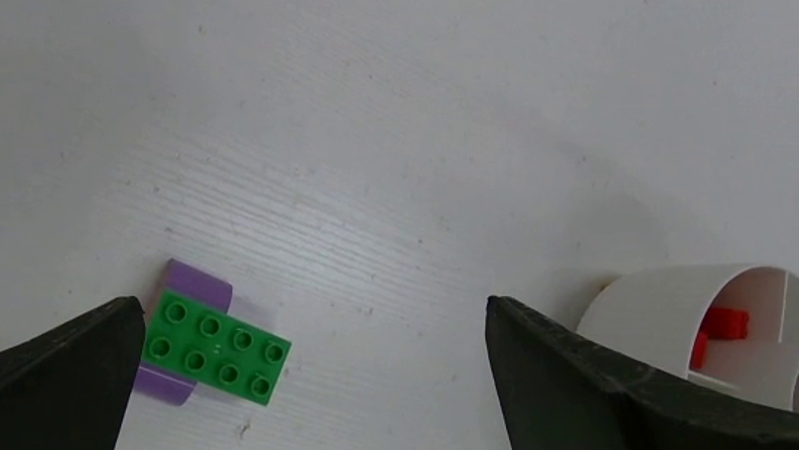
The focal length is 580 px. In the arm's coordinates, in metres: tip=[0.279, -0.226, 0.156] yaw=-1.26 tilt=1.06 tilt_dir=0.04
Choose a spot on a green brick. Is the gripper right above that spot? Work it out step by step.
Green brick: at (199, 342)
Where the gripper would land: (208, 310)
Offset right in the image ≈ -0.004 m
Offset up in the image ≈ -0.015 m
Image right, in the arm's axes = (cos(yaw), sin(yaw)) = (cos(-1.26), sin(-1.26)) = (0.306, -0.952)
Image up, in the arm's axes = (-sin(yaw), cos(yaw)) = (0.952, 0.306)
Move = offset right × image right + offset up × image up = -0.004 × (0.306, -0.952) + (-0.015) × (0.952, 0.306) = (-0.016, -0.001) m
New position = tip + move = (0.279, -0.226) + (-0.016, -0.001) = (0.263, -0.227) m
Distance to move = √((-0.016)² + (-0.001)²) = 0.016 m
Lined up (within 0.02 m)? 0.016 < 0.02, so yes
